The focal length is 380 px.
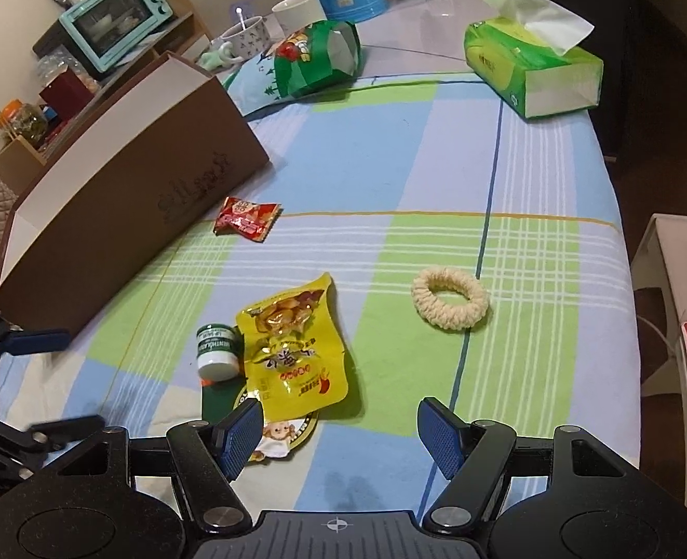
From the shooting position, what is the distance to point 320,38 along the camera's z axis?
0.404 metres

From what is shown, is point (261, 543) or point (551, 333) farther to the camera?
point (551, 333)

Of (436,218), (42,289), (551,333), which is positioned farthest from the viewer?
(42,289)

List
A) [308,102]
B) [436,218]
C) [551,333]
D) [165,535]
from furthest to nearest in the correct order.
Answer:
[308,102] → [436,218] → [551,333] → [165,535]

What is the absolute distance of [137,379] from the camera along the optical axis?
1.002 feet

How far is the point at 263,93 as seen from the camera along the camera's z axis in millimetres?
453

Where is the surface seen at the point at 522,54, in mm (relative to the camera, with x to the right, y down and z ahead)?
(164, -211, 287)

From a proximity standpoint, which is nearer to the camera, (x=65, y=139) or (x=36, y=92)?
(x=65, y=139)

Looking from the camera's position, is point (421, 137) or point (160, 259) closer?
point (421, 137)

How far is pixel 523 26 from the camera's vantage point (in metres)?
0.304

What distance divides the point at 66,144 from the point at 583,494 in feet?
2.091

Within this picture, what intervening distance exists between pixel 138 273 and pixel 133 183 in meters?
0.108

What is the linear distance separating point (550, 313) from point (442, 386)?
0.086 metres

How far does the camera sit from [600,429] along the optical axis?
17.7 cm

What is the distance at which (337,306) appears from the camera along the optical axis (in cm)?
28.0

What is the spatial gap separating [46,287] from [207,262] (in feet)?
0.610

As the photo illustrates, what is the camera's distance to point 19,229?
424 millimetres

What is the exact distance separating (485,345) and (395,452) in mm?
86

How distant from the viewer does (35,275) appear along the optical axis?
0.305 metres

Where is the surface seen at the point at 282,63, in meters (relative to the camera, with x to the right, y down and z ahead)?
(-0.075, -0.273, 0.429)

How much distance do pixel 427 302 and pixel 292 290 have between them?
4.15 inches

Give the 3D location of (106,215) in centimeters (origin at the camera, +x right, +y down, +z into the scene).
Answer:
(-23.0, -6.7, 32.4)

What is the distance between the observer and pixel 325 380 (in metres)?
0.228
